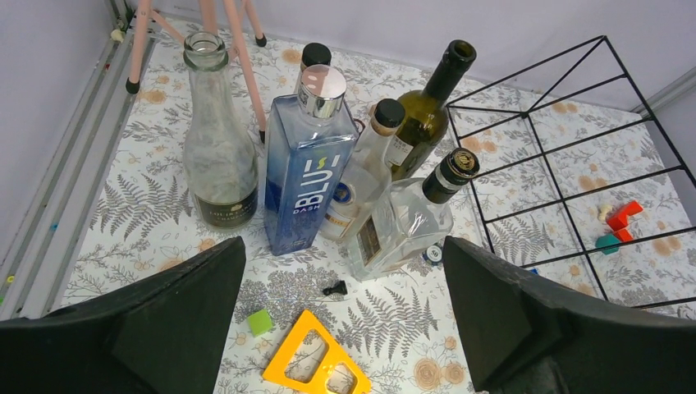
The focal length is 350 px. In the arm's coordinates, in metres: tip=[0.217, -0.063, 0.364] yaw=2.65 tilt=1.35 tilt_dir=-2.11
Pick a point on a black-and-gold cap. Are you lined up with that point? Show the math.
Black-and-gold cap: pixel (460, 166)
Going straight down, the gripper lands at: (282, 336)
Offset right in the picture ≈ 0.112 m
Offset up in the picture ≈ 0.106 m
Picture right, in the arm's axes = (cos(yaw), sin(yaw)) = (cos(2.65), sin(2.65)) = (-0.882, 0.472)
Picture up, in the arm's axes = (-sin(yaw), cos(yaw)) = (-0.472, -0.882)
Move = offset right · picture right + offset up · picture up = 0.112 · (-0.882, 0.472) + 0.106 · (-0.472, -0.882) = (-0.149, -0.041) m
Target = tip + move = (0.217, -0.063) + (-0.149, -0.041) = (0.068, -0.104) m
Length of the move = √((-0.149)² + (-0.041)²) = 0.155 m
Lined up (within 0.02 m)? 0.155 ≥ 0.02, so no
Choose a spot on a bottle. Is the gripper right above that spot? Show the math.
Bottle: pixel (421, 131)
Going straight down, the gripper lands at: (282, 336)
Offset right in the picture ≈ 0.127 m
Offset up in the picture ≈ 0.208 m
Picture right, in the arm's axes = (cos(yaw), sin(yaw)) = (cos(2.65), sin(2.65)) = (-0.882, 0.472)
Picture up, in the arm's axes = (-sin(yaw), cos(yaw)) = (-0.472, -0.882)
Move = offset right · picture right + offset up · picture up = 0.127 · (-0.882, 0.472) + 0.208 · (-0.472, -0.882) = (-0.210, -0.124) m
Target = tip + move = (0.217, -0.063) + (-0.210, -0.124) = (0.007, -0.187) m
Length of the move = √((-0.210)² + (-0.124)²) = 0.244 m
Lined up (within 0.02 m)? 0.244 ≥ 0.02, so no
